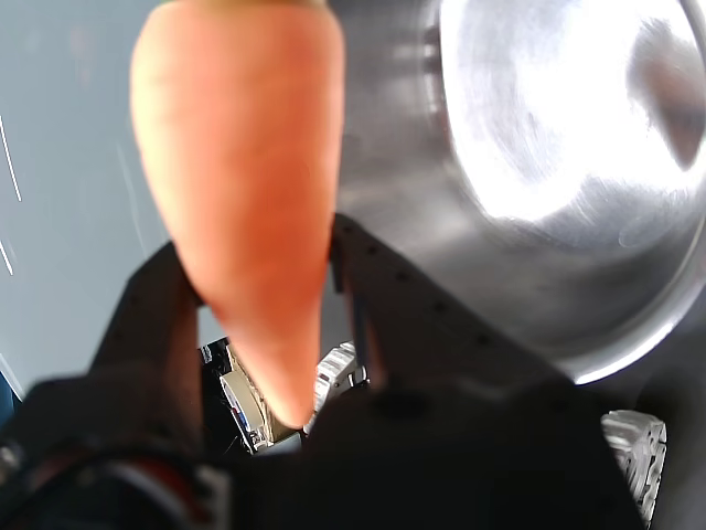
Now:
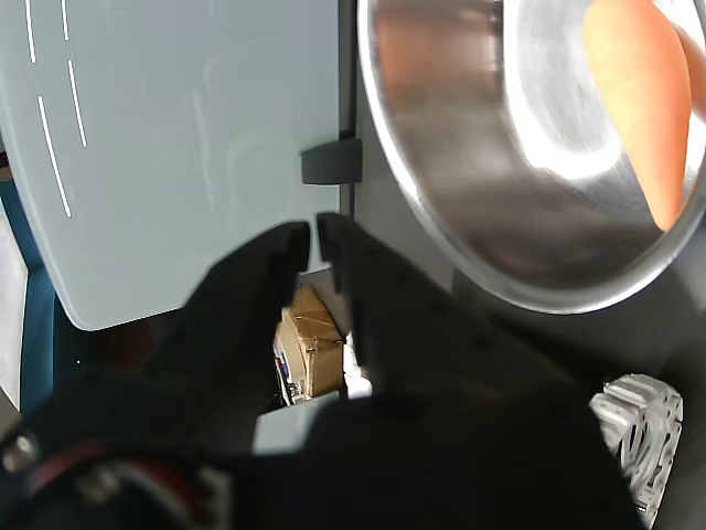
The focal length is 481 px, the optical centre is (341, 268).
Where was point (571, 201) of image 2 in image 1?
[530, 240]
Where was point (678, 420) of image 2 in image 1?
[662, 441]
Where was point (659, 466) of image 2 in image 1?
[647, 485]
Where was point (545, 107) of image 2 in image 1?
[492, 140]
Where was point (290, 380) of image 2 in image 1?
[249, 428]
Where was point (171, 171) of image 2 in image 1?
[100, 239]
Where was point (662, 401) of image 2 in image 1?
[646, 434]
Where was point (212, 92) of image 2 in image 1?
[132, 150]
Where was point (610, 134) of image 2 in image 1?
[568, 164]
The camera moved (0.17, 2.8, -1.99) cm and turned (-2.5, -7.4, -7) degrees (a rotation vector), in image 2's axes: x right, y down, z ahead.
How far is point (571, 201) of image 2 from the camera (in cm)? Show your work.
Same point in image 1: (530, 240)
Lens distortion: too large to triangulate
Estimated depth ≈ 25.3 cm
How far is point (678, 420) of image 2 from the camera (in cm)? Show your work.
Same point in image 1: (662, 441)
Lens distortion: too large to triangulate
Estimated depth ≈ 21.1 cm
